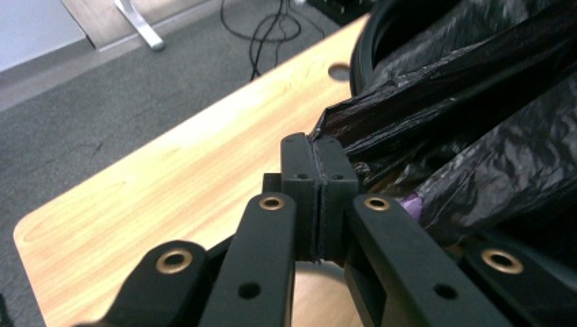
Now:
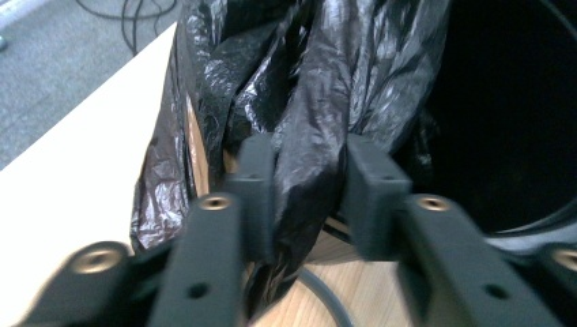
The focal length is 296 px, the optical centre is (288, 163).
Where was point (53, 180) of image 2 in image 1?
[187, 155]
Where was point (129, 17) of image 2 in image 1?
[258, 38]
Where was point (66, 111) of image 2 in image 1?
[189, 105]
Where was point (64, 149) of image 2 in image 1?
[200, 133]
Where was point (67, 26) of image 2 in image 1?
[209, 39]
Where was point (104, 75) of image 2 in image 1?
[225, 83]
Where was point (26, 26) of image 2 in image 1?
[181, 35]
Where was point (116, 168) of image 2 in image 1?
[235, 158]
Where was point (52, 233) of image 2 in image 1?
[176, 196]
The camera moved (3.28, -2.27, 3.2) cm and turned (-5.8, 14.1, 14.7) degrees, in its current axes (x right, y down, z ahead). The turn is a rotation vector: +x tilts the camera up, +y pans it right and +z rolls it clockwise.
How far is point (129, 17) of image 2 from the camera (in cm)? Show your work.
Match in image 1: (258, 38)
Lens distortion: small
Corrected for the turn = (258, 38) rotated by (5.8, -14.1, -14.7) degrees = (138, 14)
Disparity in x = 138 - 129 = 9 px, too small to triangulate
Estimated depth ~ 135.0 cm
